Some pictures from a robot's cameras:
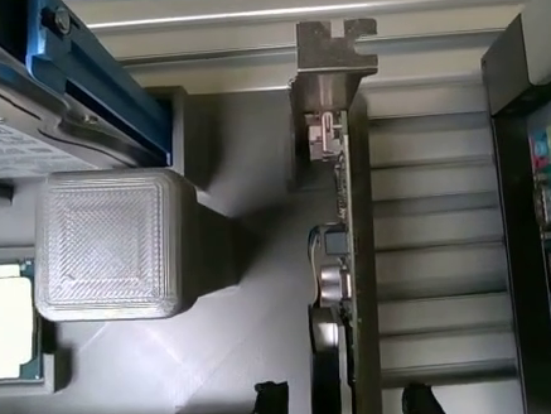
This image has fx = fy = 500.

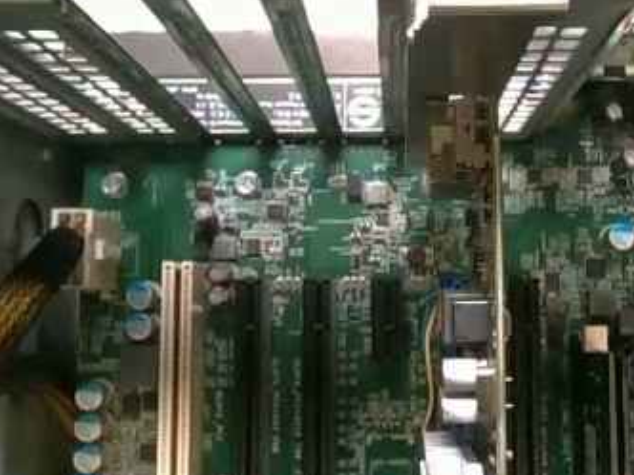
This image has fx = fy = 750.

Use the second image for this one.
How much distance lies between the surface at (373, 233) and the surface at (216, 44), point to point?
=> About 0.093 metres.
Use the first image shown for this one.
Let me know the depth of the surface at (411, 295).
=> About 0.231 metres.
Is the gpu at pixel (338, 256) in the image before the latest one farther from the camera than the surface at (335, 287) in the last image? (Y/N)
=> N.
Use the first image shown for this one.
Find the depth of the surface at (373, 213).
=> About 0.237 metres.
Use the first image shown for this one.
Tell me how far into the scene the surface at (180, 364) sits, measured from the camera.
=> About 0.231 metres.
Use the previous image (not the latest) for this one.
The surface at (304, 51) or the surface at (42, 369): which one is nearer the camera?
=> The surface at (304, 51).
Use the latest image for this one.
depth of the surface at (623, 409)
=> About 0.216 metres.
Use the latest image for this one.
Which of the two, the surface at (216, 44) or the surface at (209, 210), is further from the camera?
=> The surface at (209, 210).
